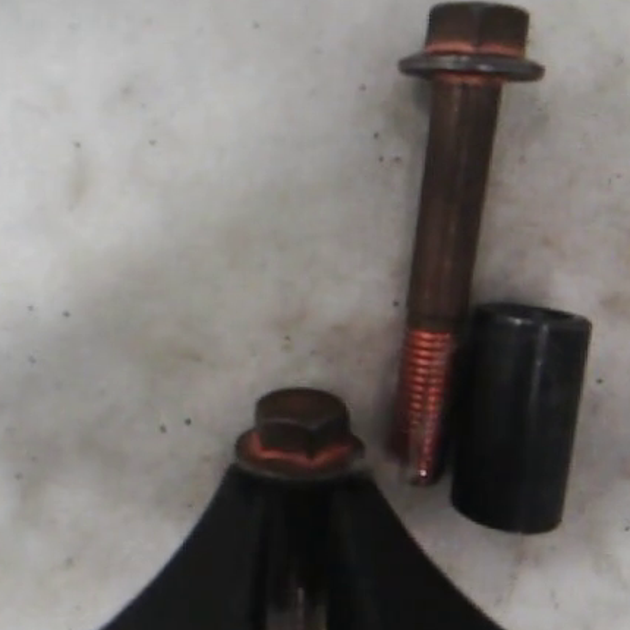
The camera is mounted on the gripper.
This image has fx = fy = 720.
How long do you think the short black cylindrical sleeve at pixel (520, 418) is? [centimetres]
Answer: 3.6
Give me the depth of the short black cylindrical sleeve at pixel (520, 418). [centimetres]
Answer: 11.1
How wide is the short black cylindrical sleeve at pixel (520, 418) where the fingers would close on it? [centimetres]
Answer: 1.8
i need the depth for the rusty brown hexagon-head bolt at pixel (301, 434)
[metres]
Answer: 0.110
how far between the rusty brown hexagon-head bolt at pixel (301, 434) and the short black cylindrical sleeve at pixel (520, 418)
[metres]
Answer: 0.034
